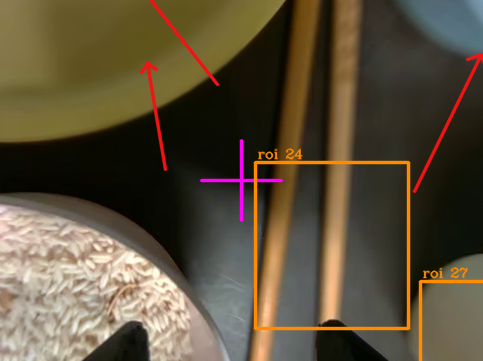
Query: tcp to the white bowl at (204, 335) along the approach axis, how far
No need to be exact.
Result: 3cm
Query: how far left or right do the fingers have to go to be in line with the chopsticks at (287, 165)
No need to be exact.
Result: right: 2cm
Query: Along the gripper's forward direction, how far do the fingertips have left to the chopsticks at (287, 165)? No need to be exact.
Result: 5cm
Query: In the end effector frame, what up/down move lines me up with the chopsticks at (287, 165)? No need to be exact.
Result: up: 3cm
